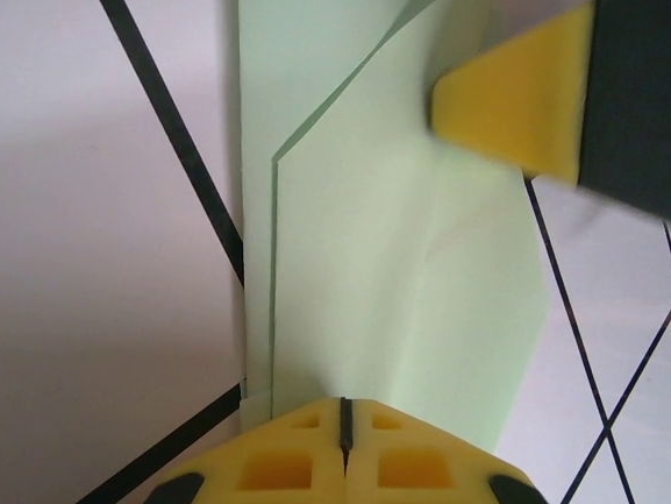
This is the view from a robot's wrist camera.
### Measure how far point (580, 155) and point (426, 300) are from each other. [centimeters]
4.8 cm

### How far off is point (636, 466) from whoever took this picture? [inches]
7.1 in

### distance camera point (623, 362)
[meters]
0.181 m

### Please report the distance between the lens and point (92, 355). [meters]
0.071 m

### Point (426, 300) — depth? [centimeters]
11.6 cm

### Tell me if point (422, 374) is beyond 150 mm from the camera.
no

